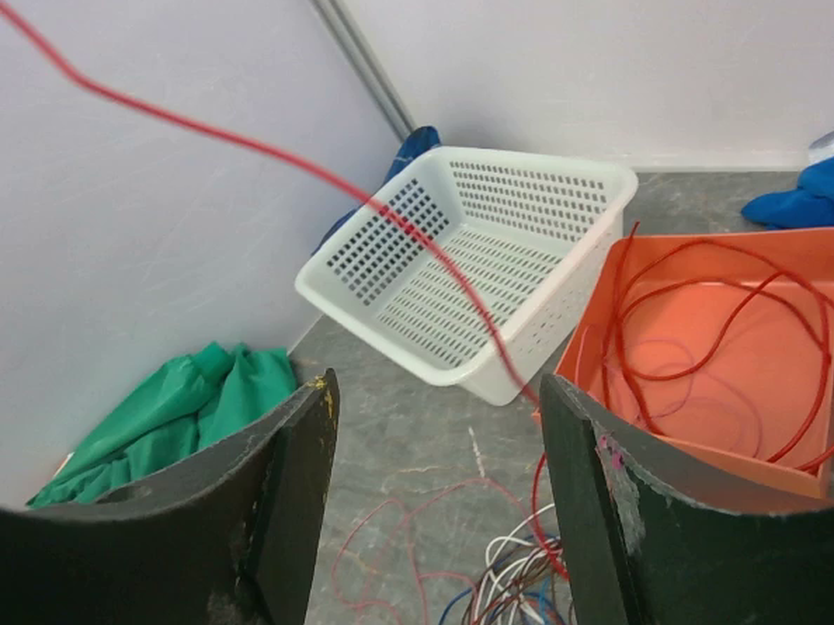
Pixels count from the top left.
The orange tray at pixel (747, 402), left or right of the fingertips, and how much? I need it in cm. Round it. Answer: right: 22
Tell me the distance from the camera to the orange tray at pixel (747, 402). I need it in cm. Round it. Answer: 40
